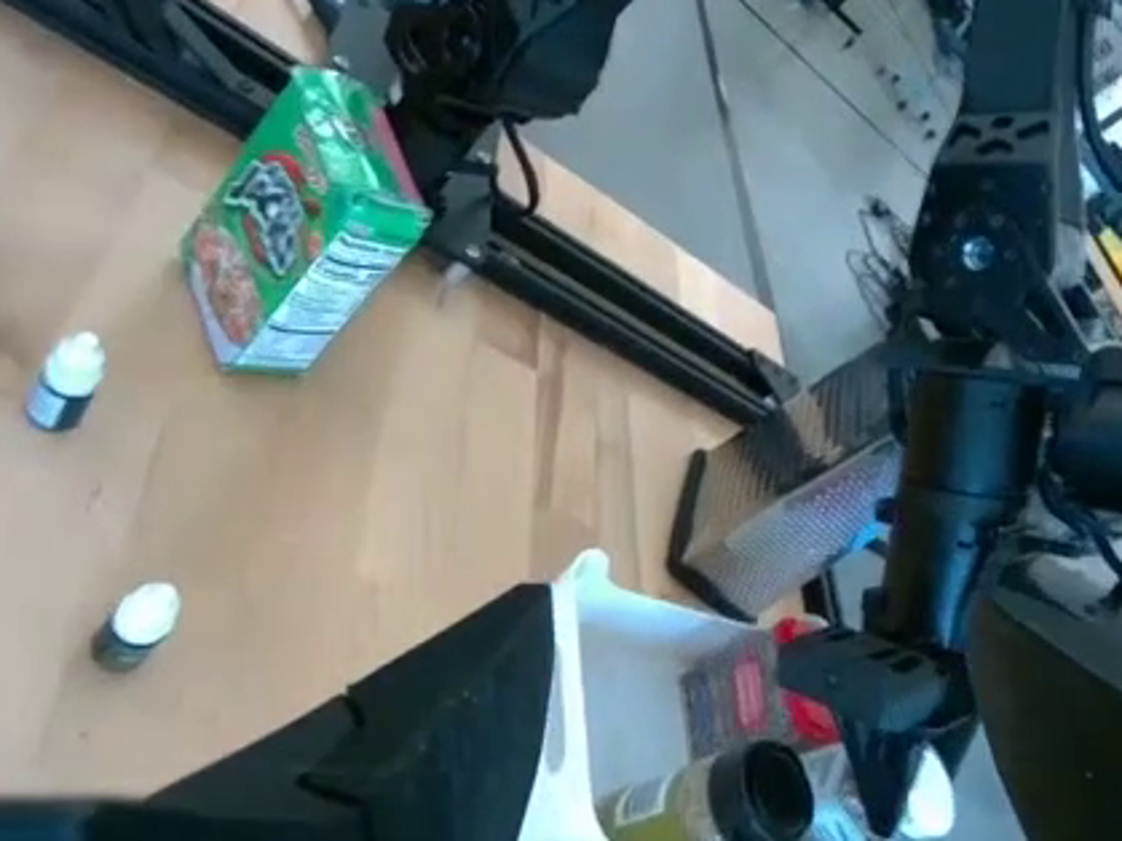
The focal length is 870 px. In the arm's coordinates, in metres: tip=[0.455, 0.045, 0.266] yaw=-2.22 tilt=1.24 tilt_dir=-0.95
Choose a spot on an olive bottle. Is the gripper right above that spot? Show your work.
Olive bottle: at (716, 799)
Where the gripper would land: below the image
Offset right in the image ≈ 0.171 m
Offset up in the image ≈ 0.092 m
Image right, in the arm's axes = (cos(yaw), sin(yaw)) = (cos(-2.22), sin(-2.22)) = (-0.605, -0.797)
Image up, in the arm's axes = (-sin(yaw), cos(yaw)) = (0.797, -0.605)
Move = offset right × image right + offset up × image up = 0.171 × (-0.605, -0.797) + 0.092 × (0.797, -0.605) = (-0.030, -0.192) m
Goal = tip + move = (0.455, 0.045) + (-0.030, -0.192) = (0.425, -0.147) m
Length of the move = √((-0.030)² + (-0.192)²) = 0.194 m
Lined up (within 0.02 m)? 0.194 ≥ 0.02, so no
